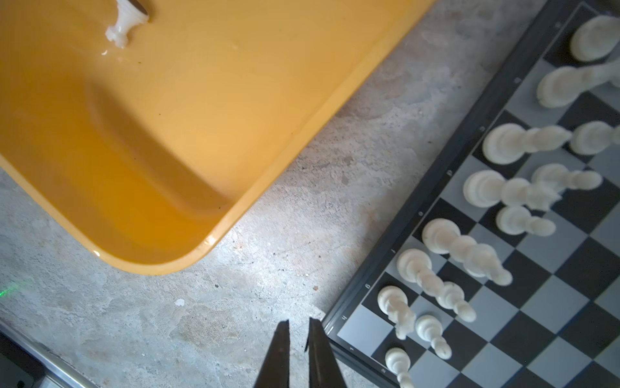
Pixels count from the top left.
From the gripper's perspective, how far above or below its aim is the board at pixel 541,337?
Should be 4.4 centimetres down.
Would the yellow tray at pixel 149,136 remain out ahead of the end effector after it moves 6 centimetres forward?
Yes.
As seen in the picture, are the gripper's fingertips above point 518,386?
Yes.
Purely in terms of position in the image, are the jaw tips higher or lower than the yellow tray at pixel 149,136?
In the image, the jaw tips appear lower than the yellow tray at pixel 149,136.
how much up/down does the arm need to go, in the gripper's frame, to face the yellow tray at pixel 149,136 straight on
Roughly 6.0 centimetres up.
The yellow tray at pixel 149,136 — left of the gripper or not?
Yes.
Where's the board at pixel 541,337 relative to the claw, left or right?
My answer: right.
